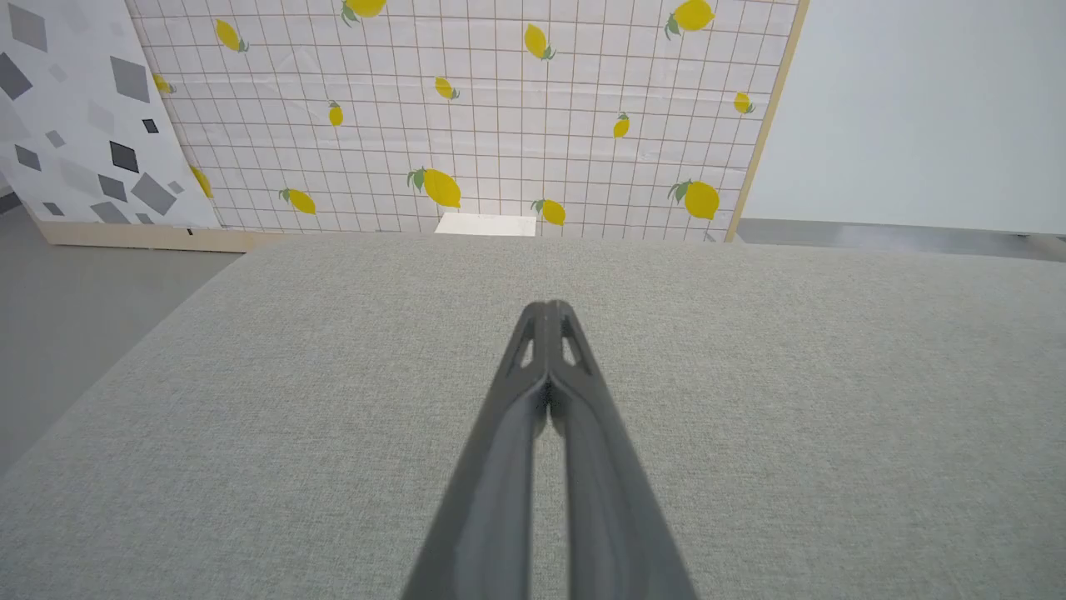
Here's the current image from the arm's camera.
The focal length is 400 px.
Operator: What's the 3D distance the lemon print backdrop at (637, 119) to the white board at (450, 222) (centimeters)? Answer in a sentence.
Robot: My estimate is 47 cm.
